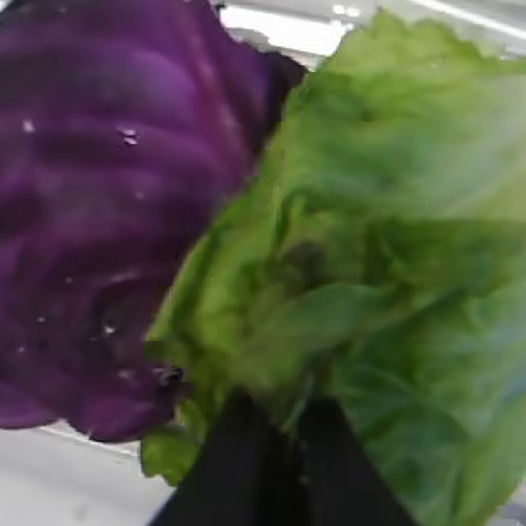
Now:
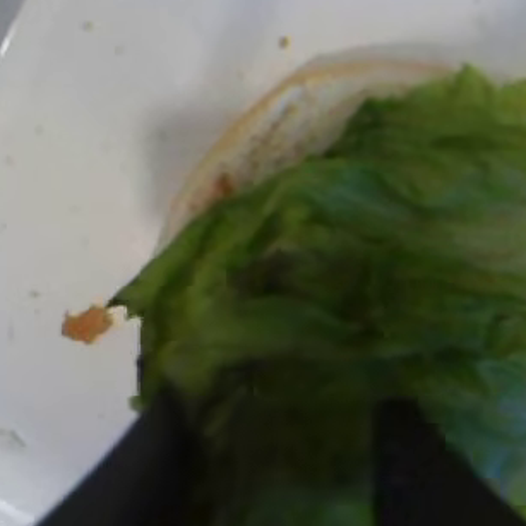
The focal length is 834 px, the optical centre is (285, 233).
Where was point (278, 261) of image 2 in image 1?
moved
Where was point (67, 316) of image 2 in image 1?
out of view
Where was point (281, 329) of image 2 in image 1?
moved
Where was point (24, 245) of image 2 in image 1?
out of view
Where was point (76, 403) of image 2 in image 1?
out of view
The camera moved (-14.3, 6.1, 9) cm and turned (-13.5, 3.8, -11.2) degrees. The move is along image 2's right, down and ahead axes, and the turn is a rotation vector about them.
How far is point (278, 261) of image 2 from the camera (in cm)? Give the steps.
Same point in image 1: it moved, so can't triangulate
Estimated depth ≈ 12.4 cm
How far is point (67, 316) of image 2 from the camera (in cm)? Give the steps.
Same point in image 1: out of view, so can't triangulate
Estimated depth ≈ 18.1 cm
